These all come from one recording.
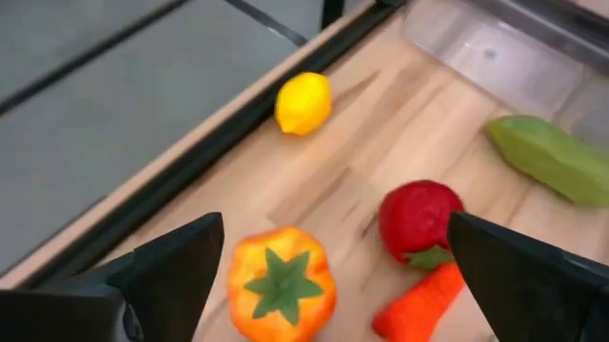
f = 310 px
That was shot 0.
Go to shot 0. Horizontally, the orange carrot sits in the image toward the right.
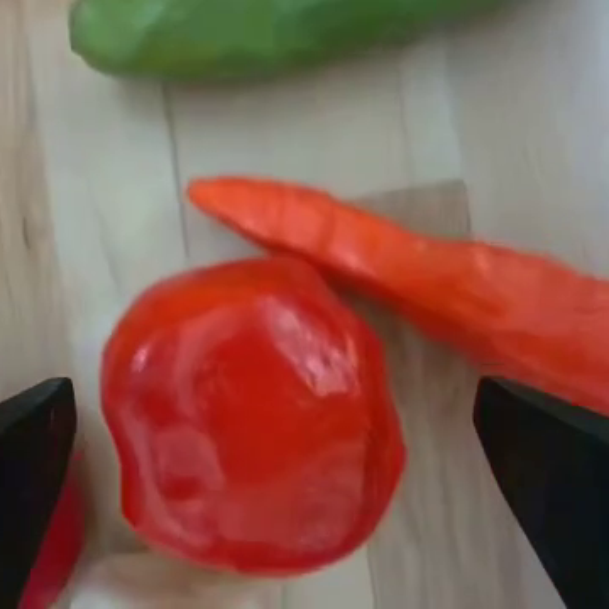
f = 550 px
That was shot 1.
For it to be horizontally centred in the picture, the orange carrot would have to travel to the left.
